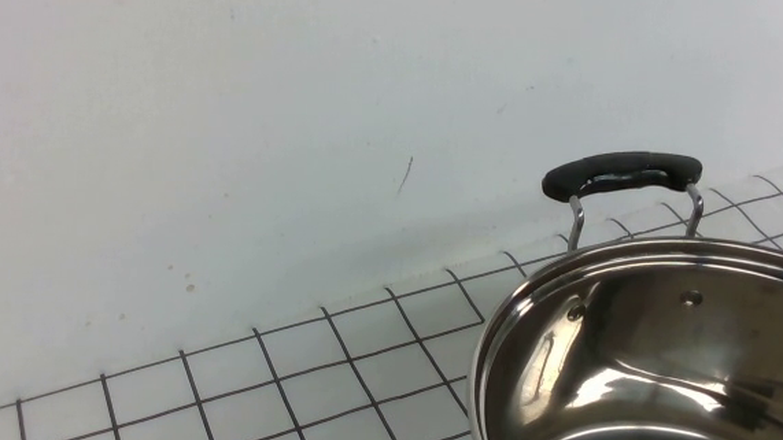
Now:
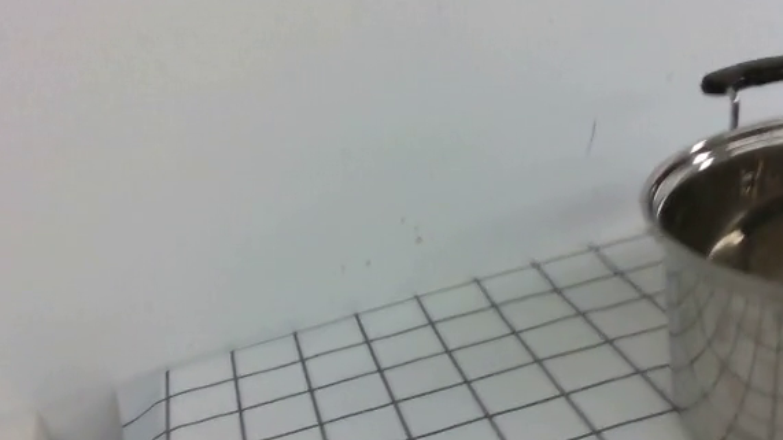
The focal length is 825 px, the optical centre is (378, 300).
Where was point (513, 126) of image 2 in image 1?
[314, 164]
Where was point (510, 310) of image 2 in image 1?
[294, 389]
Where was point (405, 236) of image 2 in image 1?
[171, 284]
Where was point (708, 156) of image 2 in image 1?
[532, 299]
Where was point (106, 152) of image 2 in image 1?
out of view
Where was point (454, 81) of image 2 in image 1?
[244, 111]
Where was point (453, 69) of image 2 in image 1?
[243, 97]
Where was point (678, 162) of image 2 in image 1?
[506, 316]
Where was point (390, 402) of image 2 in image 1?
out of view
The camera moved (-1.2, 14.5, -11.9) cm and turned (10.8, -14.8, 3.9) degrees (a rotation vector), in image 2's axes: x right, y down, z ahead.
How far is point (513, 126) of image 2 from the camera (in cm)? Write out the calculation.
Match in image 1: (314, 164)
Lens distortion: small
With the camera's turn undone = (314, 164) rotated by (-10.8, 14.8, -3.9) degrees = (525, 318)
Parallax in y = 318 − 126 = 192 px
Pixels from centre = 318 − 300 = 18 px
Depth = (focal length × move down − pixels from centre × move ahead) ÷ parallax = (825 × 14.5 − 18 × (-11.9)) ÷ 192 = (11962.5 − (-214.2)) ÷ 192 = 12176.7 ÷ 192 = 63.4 cm
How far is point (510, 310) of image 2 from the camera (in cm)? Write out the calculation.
Match in image 1: (294, 389)
Lens distortion: small
With the camera's turn undone = (294, 389) rotated by (-10.8, 14.8, -3.9) degrees = (522, 552)
Parallax in y = 552 − 310 = 242 px
Pixels from centre = 552 − 300 = 252 px
Depth = (focal length × move down − pixels from centre × move ahead) ÷ parallax = (825 × 14.5 − 252 × (-11.9)) ÷ 242 = (11962.5 − (-2998.8)) ÷ 242 = 14961.3 ÷ 242 = 61.8 cm
